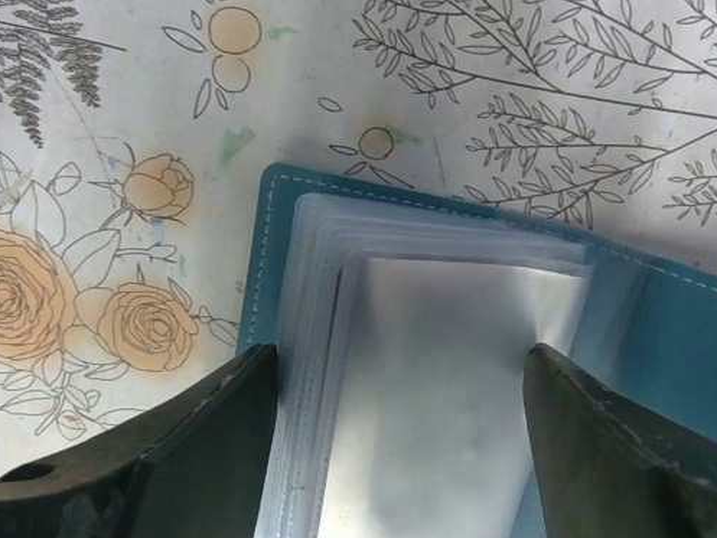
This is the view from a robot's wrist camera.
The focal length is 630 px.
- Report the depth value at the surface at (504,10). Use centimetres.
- 14.2 cm.
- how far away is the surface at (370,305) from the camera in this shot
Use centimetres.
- 12.5 cm.
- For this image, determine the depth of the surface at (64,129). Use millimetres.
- 165 mm.
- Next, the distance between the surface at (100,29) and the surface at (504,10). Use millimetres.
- 97 mm.
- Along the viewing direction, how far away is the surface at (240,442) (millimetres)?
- 117 mm.
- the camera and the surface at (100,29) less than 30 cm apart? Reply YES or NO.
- YES.
